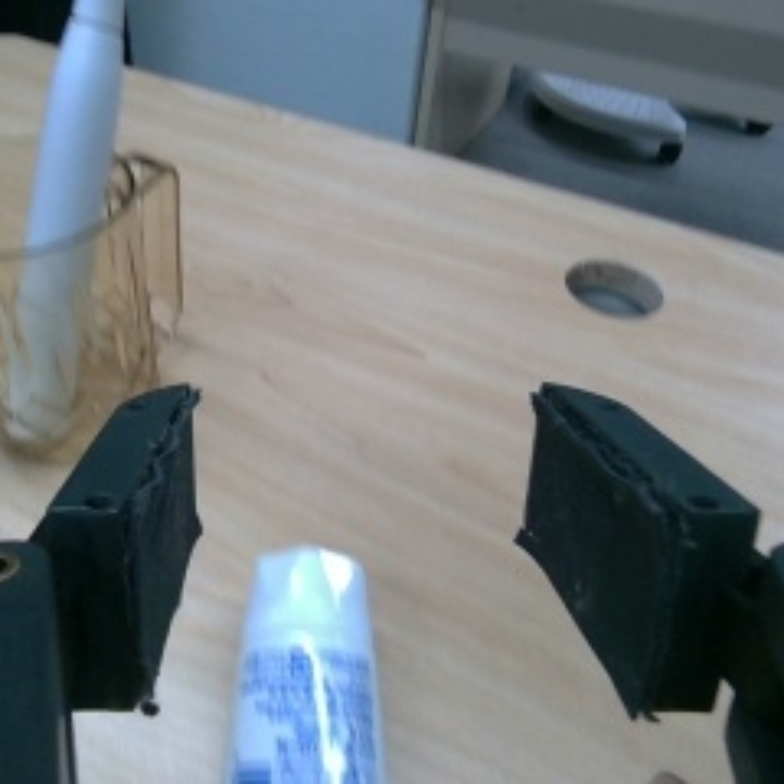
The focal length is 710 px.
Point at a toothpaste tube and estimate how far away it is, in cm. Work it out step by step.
Pixel: (305, 681)
Edges: (240, 666), (374, 666)
Size in the image = 374 - 240 = 134 px
Actual size ≈ 3.6 cm
Depth = focal length * actual size / size in the image = 710 * 3.6 / 134 = 19.1 cm
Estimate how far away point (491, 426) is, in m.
0.30
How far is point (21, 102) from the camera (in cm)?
51.3
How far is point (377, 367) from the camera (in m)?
0.32
